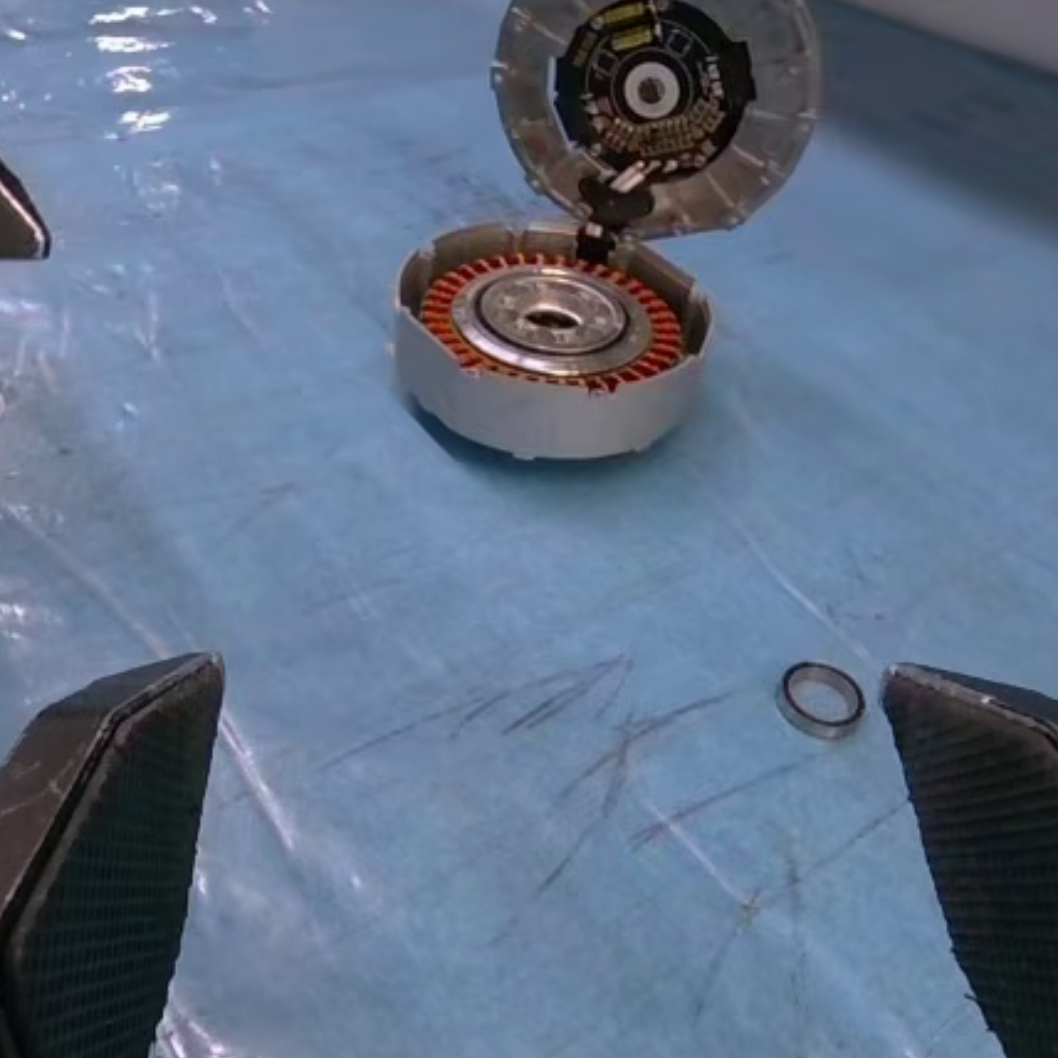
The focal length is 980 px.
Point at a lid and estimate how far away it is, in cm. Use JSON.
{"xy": [653, 110], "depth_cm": 28.8}
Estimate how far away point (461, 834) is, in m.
0.20
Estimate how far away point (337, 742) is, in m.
0.21
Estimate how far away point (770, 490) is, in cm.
29.1
